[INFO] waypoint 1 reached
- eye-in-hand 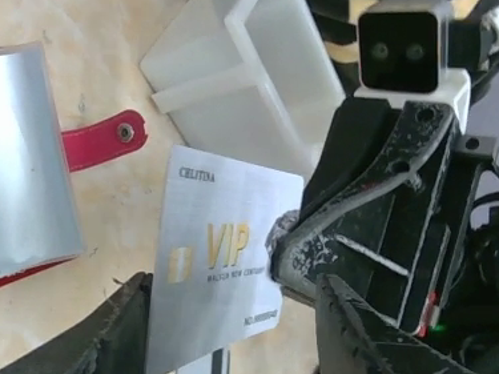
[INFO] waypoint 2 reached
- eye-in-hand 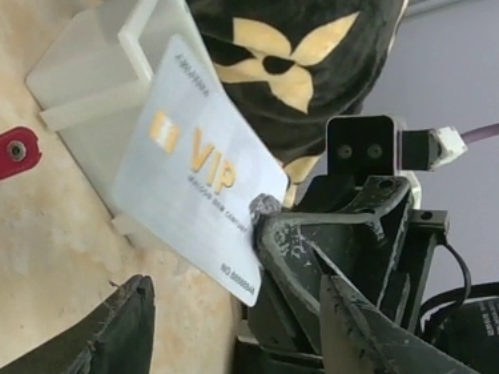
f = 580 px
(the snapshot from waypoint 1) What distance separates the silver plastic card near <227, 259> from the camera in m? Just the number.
0.161
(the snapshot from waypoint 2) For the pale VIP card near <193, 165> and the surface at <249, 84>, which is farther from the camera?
surface at <249, 84>
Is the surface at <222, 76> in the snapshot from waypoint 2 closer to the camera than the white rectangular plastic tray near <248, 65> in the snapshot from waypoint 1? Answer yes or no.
no
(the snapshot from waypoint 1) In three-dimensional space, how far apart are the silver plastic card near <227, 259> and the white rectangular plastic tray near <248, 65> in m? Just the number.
0.193
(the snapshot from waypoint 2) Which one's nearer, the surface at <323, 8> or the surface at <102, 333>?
surface at <102, 333>
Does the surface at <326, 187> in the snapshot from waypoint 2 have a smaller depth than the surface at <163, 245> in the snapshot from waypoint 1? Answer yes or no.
no
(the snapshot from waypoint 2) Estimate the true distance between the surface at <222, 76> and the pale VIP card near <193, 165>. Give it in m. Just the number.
0.438
